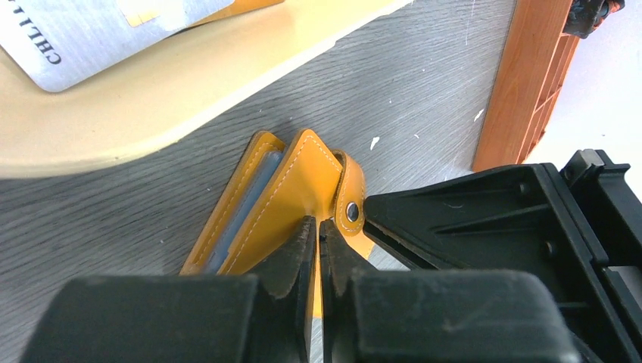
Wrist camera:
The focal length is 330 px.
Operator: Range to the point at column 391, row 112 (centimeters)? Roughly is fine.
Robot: 21 cm
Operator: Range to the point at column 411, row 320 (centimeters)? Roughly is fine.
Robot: 3 cm
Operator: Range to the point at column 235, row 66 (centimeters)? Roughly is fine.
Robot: 7 cm
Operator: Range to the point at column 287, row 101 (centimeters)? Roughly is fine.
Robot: 13 cm
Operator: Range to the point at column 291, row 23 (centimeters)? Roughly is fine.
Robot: 9 cm
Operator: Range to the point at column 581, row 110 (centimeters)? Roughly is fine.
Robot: 56 cm
